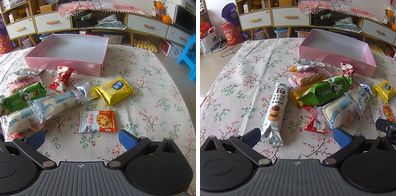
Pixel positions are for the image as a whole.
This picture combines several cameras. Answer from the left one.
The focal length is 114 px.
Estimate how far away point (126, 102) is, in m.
0.250
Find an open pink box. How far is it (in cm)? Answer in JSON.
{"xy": [71, 53], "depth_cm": 38.4}
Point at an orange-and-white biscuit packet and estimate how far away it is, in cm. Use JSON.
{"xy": [98, 121], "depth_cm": 21.4}
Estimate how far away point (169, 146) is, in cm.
6.6
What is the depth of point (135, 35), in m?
1.032
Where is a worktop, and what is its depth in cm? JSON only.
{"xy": [150, 93], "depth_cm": 26.2}
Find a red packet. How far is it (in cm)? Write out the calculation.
Position in the image: (61, 79)
Edge pixels: (56, 91), (68, 66)
Size in pixels = √((68 − 56)² + (91 − 66)²) = 28 px
Real size ≈ 7.1 cm
Depth = focal length × real size / size in pixels = 114 × 7.1 / 28 = 28.9 cm
